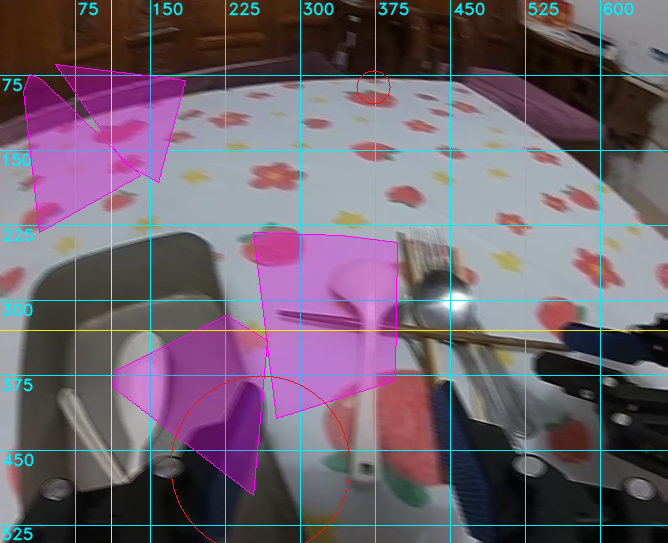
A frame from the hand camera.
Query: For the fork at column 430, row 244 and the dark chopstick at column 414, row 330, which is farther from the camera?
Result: The fork.
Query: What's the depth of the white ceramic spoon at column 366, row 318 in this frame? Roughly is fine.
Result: 248 mm.
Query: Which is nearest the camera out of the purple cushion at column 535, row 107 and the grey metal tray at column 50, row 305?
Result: The grey metal tray.
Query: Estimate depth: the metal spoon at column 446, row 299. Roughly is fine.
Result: 249 mm.
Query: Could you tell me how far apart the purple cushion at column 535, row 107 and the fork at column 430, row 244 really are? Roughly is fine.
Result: 926 mm.
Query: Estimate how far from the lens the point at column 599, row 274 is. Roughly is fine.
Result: 317 mm.
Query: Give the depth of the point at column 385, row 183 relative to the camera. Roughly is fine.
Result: 391 mm.
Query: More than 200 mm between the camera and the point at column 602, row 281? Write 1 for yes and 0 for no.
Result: 1
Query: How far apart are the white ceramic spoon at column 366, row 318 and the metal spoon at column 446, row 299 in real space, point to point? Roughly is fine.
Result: 54 mm.
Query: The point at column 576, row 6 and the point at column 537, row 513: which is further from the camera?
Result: The point at column 576, row 6.
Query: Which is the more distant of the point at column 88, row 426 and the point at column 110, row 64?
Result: The point at column 110, row 64.
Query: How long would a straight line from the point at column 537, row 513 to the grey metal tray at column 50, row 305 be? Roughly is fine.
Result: 265 mm.
